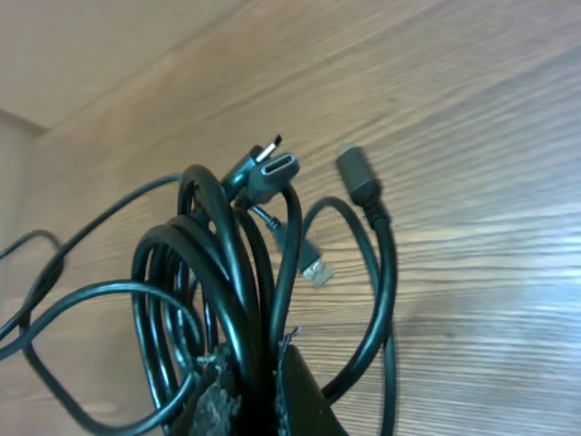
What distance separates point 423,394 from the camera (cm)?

31.1

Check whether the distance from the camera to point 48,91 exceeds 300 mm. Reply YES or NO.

YES

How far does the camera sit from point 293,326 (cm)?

39.3

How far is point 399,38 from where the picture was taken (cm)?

40.7

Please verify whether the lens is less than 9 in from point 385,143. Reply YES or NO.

NO

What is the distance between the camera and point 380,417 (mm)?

325

